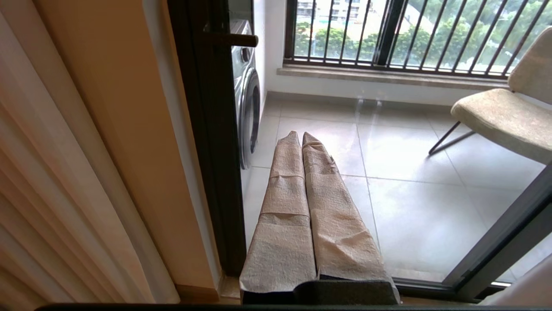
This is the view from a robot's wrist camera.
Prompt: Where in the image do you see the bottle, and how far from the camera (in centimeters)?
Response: I can't answer that: there isn't a bottle in the photo.

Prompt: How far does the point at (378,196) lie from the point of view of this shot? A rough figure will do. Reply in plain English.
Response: The camera sees the point at (378,196) at a depth of 155 centimeters.

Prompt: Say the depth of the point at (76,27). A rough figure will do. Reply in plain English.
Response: The distance between the camera and the point at (76,27) comes out to 46 centimeters.

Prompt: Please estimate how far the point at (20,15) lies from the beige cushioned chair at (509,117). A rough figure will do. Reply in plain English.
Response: The direct distance between the point at (20,15) and the beige cushioned chair at (509,117) works out to 185 centimeters.

